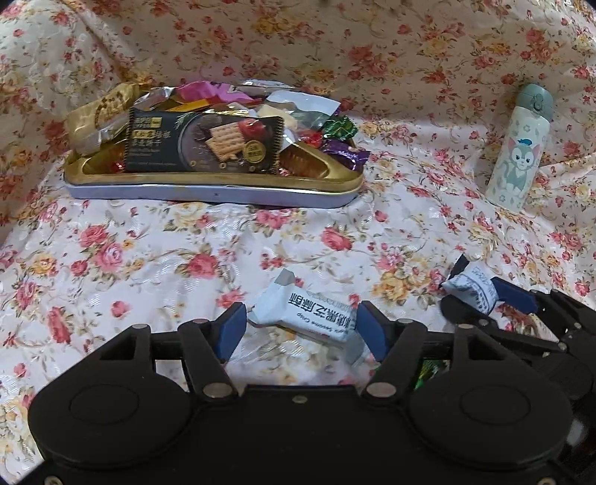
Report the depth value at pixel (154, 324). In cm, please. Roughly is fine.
Somewhere near 16 centimeters.
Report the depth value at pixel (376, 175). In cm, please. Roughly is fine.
Somewhere near 30 centimeters.
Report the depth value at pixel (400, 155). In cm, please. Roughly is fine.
Somewhere near 35 centimeters.
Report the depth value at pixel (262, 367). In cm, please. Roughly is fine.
Somewhere near 16 centimeters.
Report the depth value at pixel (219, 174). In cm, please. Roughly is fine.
Somewhere near 21 centimeters.
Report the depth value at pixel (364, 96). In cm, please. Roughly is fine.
Somewhere near 35 centimeters.
